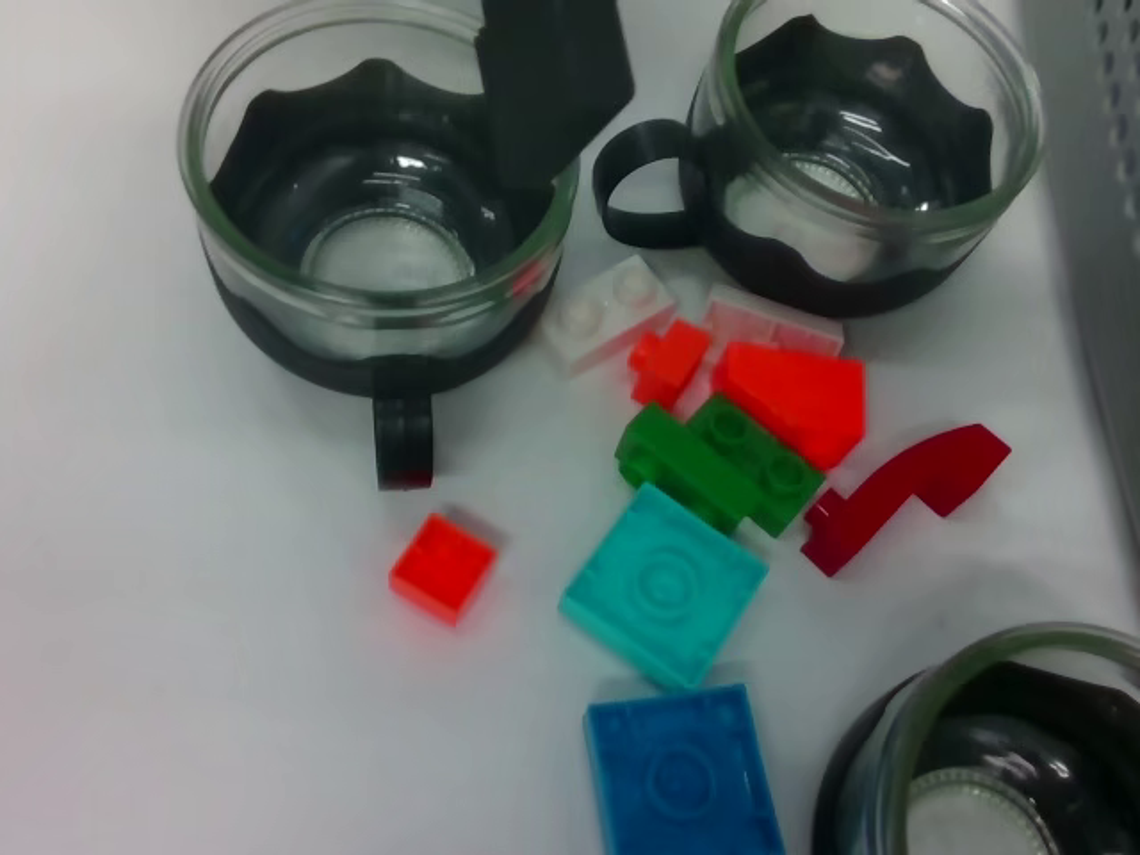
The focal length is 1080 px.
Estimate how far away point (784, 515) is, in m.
0.229
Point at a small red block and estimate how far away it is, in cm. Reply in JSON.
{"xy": [442, 567], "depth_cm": 21.0}
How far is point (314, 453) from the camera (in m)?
0.228
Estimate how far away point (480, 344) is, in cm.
21.3
